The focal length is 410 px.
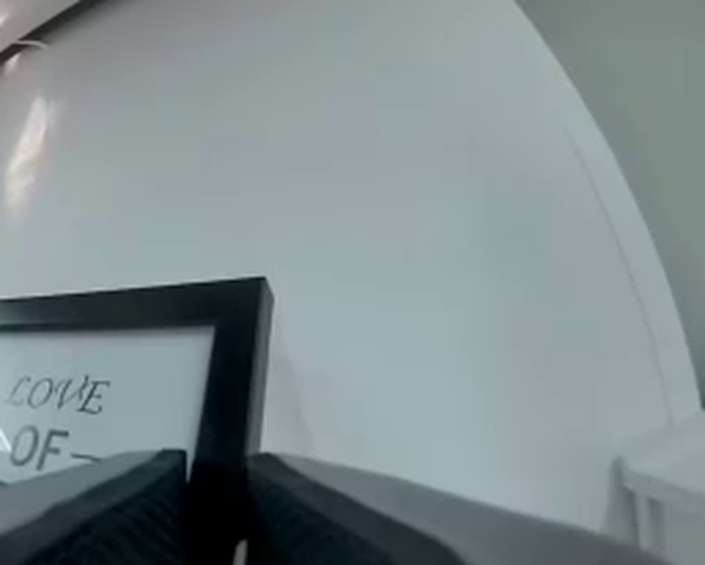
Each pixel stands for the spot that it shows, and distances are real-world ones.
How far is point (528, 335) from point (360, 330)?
15.20 inches

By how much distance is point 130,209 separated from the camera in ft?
3.786

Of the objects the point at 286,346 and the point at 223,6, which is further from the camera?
the point at 223,6

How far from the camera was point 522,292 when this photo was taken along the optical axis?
1.020 meters

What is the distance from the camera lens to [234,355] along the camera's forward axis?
5.01 inches

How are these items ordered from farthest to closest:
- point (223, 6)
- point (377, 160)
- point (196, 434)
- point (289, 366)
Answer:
point (223, 6)
point (377, 160)
point (289, 366)
point (196, 434)

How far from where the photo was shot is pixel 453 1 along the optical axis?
1.235 metres

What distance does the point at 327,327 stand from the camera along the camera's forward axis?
1024 millimetres

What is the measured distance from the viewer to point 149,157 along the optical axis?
3.909 ft

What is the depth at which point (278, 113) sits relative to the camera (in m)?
1.182

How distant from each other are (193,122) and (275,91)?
0.920 feet

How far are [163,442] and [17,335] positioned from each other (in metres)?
0.075

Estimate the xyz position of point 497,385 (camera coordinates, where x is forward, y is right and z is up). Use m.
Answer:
(0.979, 0.334, -0.229)

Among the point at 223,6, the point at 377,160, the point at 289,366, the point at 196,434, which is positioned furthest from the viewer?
the point at 223,6

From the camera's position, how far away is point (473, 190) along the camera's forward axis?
3.547ft

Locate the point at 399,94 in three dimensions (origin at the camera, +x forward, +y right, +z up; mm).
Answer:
(1165, 151, 525)

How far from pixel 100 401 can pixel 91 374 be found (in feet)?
0.034

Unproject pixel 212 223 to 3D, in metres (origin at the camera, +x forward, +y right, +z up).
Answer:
(1.117, -0.383, 0.166)

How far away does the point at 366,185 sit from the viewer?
1104 millimetres

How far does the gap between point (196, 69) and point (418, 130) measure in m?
0.771

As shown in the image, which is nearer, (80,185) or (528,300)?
(528,300)

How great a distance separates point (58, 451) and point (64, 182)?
57.99 inches
